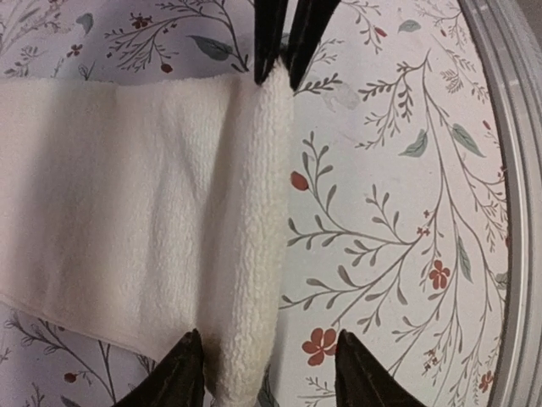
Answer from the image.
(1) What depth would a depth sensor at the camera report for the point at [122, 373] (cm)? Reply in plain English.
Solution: About 11.3 cm from the camera.
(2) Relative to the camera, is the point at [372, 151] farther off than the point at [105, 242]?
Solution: Yes
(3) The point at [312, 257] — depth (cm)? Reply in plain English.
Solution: I'd say 13.5 cm.
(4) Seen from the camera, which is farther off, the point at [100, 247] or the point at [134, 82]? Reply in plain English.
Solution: Probably the point at [134, 82].
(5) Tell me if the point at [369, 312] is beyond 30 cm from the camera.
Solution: No
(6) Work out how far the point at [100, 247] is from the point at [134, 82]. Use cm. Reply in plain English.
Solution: About 9.4 cm, straight-line.
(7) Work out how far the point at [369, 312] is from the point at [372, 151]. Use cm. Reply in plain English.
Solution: approx 8.6 cm
